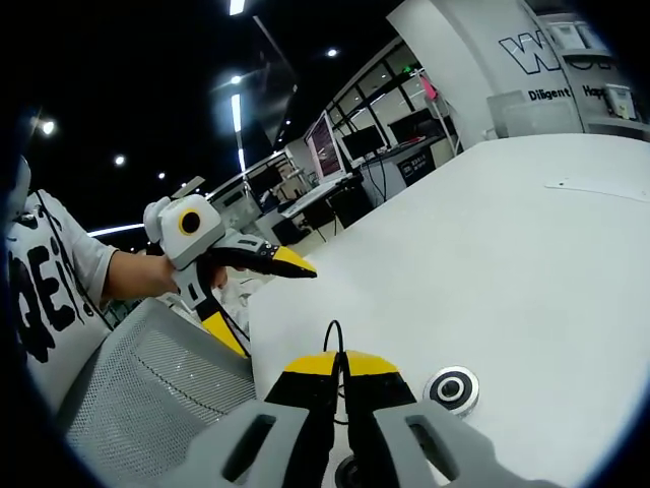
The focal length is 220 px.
What's the z-distance of point (492, 224) from the camera (cm)?
=> 26.7cm
How far is point (404, 376) from point (214, 96) (cm)?
=> 334.6cm
Please tell me whether point (404, 376) or point (385, 240) is farther from the camera.
=> Point (385, 240)
Can you tell how far point (255, 140) is from the camera (cm)?
=> 394.9cm
Is point (230, 344) more in the foreground than point (311, 120)? Reply YES or NO.
=> YES
